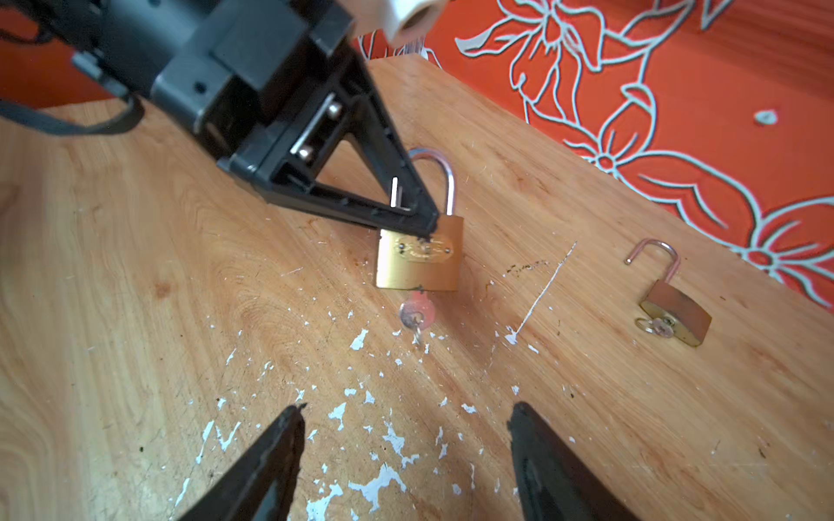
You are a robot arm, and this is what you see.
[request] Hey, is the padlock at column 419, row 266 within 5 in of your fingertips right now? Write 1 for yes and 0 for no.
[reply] 1
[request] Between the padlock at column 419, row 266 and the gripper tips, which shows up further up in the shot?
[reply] the padlock at column 419, row 266
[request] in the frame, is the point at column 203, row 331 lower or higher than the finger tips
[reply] higher
